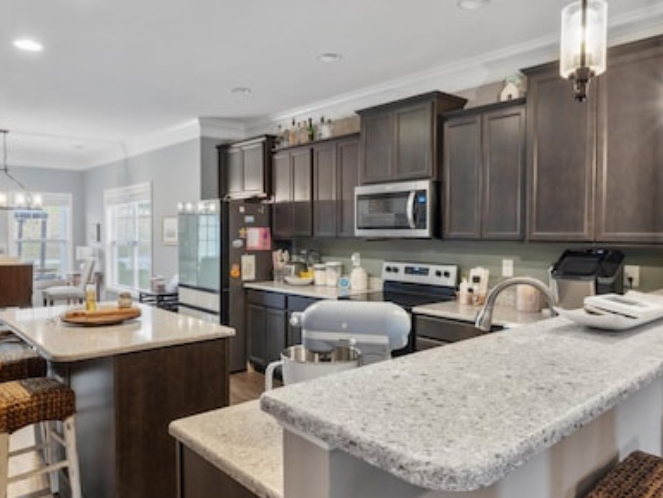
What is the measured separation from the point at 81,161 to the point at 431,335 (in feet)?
23.9

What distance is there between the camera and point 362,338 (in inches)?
64.3

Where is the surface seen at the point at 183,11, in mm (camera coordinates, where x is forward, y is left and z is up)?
(2866, 826, 1322)

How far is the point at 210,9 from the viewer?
2844mm

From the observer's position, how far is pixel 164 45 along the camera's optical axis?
133 inches

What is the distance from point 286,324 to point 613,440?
3.23 meters

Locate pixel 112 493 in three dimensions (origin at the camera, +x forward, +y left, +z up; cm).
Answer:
(235, 100, -112)

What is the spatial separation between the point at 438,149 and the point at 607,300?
2333mm

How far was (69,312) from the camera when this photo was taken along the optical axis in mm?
2922

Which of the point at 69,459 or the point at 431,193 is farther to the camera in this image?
the point at 431,193

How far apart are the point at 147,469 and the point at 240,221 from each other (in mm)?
2922

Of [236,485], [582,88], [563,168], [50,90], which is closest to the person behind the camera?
[236,485]

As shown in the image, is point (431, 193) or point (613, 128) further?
point (431, 193)

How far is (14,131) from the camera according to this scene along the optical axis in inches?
245

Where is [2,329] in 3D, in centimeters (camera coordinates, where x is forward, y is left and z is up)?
(673, 434, -107)

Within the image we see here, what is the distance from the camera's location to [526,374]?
0.98 m

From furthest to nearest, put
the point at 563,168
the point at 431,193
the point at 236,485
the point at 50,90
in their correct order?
the point at 50,90
the point at 431,193
the point at 563,168
the point at 236,485

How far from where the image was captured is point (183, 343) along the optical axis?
2.50 meters

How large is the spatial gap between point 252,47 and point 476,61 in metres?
1.57

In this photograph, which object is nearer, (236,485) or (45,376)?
(236,485)

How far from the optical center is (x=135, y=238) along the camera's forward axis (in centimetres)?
710

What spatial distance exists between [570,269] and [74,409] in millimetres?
2725

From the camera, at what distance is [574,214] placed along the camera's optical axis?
295cm
